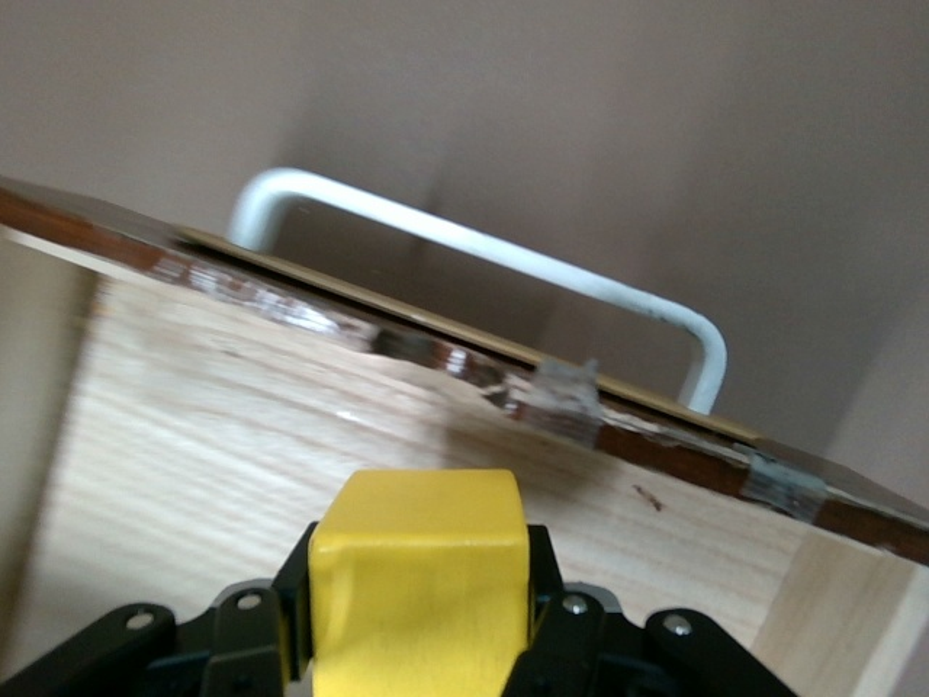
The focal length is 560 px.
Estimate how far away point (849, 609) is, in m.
0.18
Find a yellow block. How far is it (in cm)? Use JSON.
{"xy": [417, 552], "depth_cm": 12.1}
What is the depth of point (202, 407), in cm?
22.6
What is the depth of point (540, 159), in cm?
30.9
